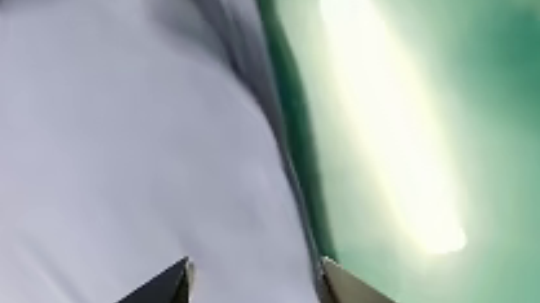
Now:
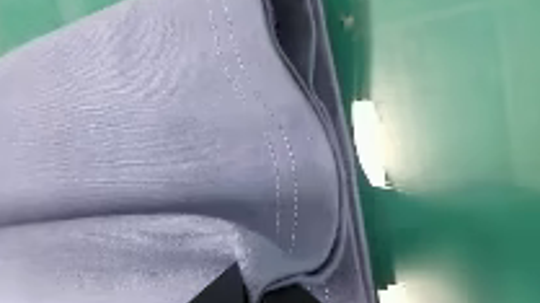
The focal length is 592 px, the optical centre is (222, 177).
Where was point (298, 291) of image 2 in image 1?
on the gripper
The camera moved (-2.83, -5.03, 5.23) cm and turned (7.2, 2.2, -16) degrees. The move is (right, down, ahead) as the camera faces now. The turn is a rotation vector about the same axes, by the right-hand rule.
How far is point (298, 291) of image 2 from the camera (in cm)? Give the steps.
Match in image 1: it moves with the camera, so can't triangulate
Depth by eye ≈ 16.6 cm
